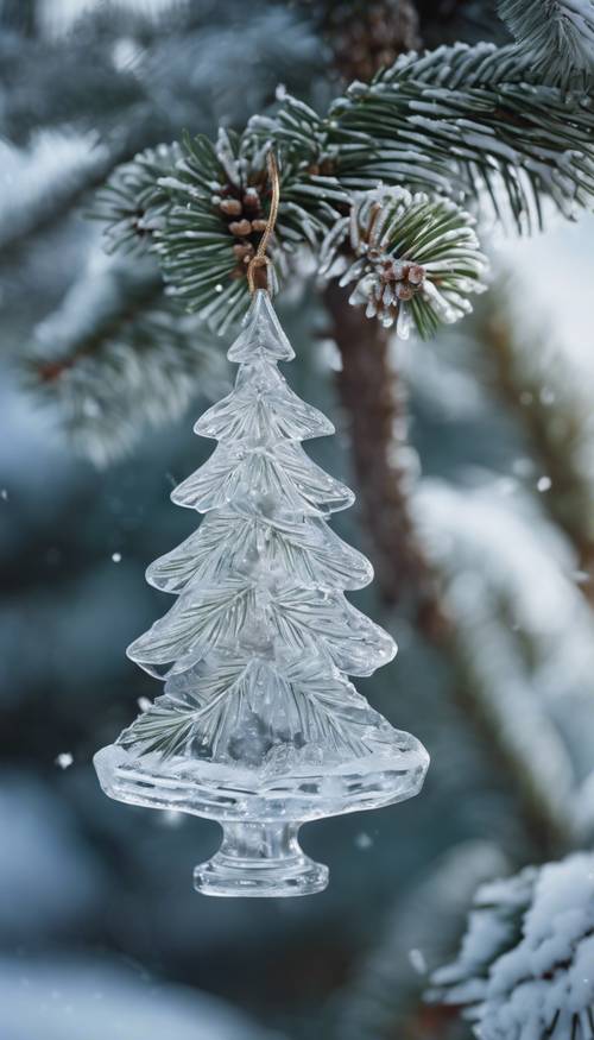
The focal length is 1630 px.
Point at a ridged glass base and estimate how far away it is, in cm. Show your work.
Pixel: (263, 808)
Edges: (111, 796), (415, 794)
Size in pixels = √((415 − 111)² + (796 − 794)²) = 304 px
Real size ≈ 5.6 cm
Depth = focal length × real size ÷ size in pixels = 1630 × 5.6 ÷ 304 = 30.0 cm
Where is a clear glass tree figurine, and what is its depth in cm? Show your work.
Pixel: (261, 645)
Edges: (261, 294), (261, 893)
Size in pixels = 893 − 294 = 599 px
Real size ≈ 11.5 cm
Depth = focal length × real size ÷ size in pixels = 1630 × 11.5 ÷ 599 = 31.3 cm
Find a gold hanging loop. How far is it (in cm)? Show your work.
Pixel: (269, 227)
Edges: (252, 295), (273, 152)
Size in pixels = √((273 − 252)² + (295 − 152)²) = 145 px
Real size ≈ 2.7 cm
Depth = focal length × real size ÷ size in pixels = 1630 × 2.7 ÷ 145 = 30.4 cm
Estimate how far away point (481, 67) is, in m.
0.315
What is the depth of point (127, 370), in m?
0.436
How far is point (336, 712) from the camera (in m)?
0.311
